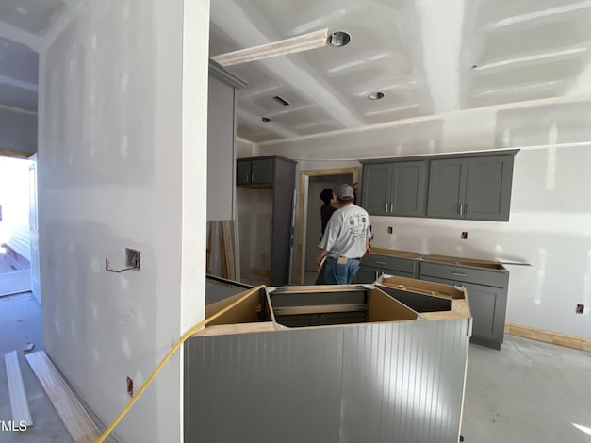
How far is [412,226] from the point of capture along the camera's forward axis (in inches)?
139

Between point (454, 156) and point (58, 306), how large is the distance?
416 cm

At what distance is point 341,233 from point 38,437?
2.58 meters

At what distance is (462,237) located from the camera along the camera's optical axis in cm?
321

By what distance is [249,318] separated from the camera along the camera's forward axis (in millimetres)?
1421

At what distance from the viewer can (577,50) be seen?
6.16ft

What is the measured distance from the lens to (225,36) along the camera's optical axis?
1815mm

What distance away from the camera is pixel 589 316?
2649 millimetres

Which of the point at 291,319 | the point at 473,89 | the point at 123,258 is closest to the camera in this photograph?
the point at 123,258

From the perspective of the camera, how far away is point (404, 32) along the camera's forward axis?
5.65ft

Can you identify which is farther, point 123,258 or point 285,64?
point 285,64

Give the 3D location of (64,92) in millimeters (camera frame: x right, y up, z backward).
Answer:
(-1641, 914, -1750)

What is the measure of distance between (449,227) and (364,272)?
49.7 inches

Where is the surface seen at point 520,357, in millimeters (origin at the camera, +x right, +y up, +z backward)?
(2258, -1365, -2499)

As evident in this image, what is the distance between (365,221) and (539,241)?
2058mm

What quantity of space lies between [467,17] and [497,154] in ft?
5.68

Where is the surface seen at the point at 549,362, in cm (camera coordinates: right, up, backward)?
(248, -137, -243)

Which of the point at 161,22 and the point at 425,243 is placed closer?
the point at 161,22

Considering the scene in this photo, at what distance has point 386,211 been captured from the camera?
3.43 m

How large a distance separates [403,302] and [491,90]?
250 centimetres

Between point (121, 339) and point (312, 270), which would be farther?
point (312, 270)

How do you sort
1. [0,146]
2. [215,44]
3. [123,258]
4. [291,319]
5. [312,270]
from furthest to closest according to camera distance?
1. [312,270]
2. [0,146]
3. [215,44]
4. [291,319]
5. [123,258]

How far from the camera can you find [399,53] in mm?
1965
